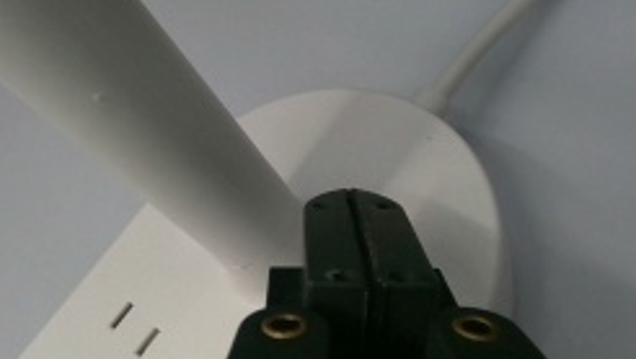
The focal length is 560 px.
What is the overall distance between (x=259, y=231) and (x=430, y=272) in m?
0.04

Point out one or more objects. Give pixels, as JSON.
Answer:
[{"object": "power cord", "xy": [523, 3]}]

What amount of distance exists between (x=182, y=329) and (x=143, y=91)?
73 mm

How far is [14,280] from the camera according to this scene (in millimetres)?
210

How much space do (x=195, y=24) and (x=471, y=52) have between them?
0.13 metres

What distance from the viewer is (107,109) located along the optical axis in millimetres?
79

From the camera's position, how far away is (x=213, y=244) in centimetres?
11.2

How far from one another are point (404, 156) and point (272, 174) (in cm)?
4.3

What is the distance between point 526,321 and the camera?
0.448ft

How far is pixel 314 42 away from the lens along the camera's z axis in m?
0.22

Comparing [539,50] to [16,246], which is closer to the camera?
[539,50]

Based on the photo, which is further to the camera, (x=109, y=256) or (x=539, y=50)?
(x=539, y=50)

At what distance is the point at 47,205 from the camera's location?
8.88 inches

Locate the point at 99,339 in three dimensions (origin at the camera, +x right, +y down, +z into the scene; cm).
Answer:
(-5.6, 4.1, 14.1)

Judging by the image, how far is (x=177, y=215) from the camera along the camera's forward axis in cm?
10.4

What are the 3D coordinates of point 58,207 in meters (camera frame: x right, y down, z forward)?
(-0.106, 0.012, 0.223)

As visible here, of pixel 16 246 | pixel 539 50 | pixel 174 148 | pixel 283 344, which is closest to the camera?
pixel 283 344

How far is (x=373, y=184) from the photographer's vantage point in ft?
0.45
